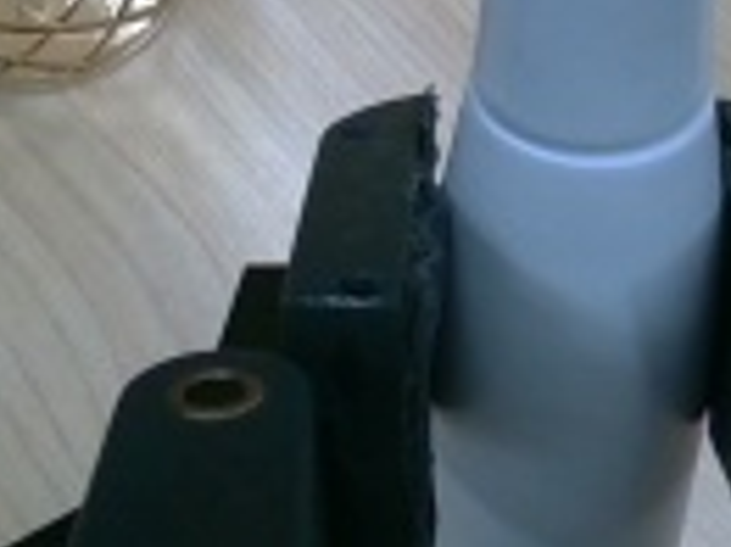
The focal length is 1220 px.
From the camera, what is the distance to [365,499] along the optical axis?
80mm

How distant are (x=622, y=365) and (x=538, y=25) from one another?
0.027 meters

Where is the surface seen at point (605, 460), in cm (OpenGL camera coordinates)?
(1.9, -1.4, -9.5)

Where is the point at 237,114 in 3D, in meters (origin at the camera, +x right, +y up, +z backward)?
(-0.027, 0.035, -0.266)

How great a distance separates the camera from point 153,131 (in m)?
0.266

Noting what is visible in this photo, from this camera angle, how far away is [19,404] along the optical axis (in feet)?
0.831

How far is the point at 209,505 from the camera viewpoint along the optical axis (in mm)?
64

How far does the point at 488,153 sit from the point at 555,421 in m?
0.022

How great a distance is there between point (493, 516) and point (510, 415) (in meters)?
0.013

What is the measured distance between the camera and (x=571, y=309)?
0.087m

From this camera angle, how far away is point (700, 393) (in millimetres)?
96

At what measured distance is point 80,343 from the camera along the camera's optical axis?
10.05 inches

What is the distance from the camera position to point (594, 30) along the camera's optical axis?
0.076 meters

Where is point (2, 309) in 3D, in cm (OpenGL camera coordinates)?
(-7.4, -0.7, -25.8)

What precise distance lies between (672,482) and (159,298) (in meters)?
0.169

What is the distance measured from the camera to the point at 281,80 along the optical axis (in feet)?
0.878
